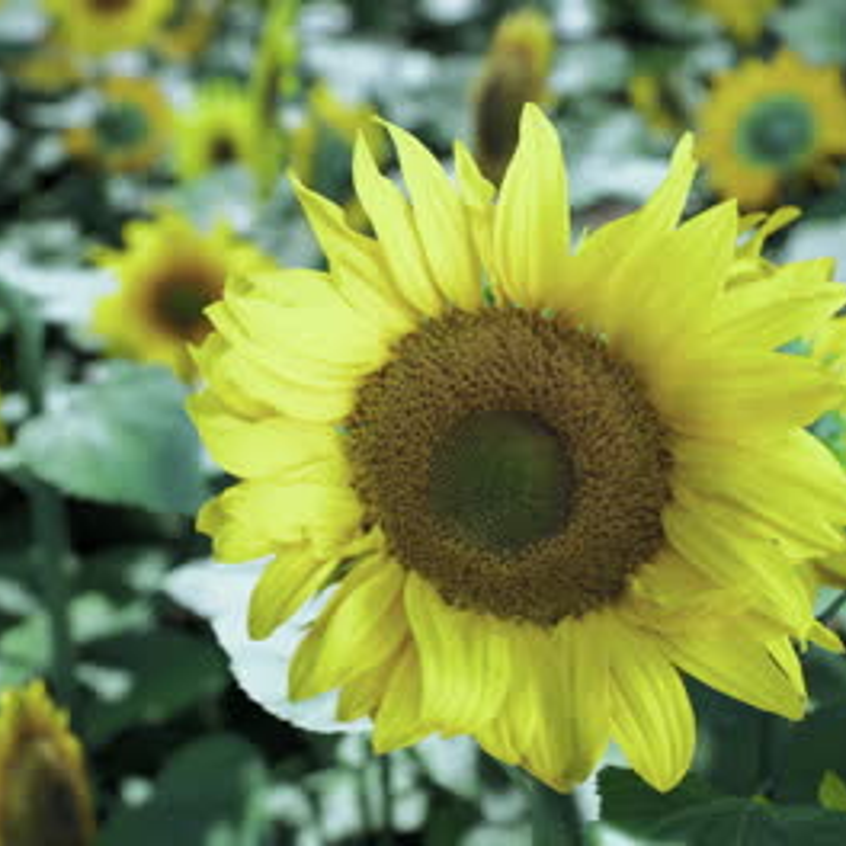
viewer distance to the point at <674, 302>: 526 mm
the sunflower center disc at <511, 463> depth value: 582 mm
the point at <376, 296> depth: 558 mm
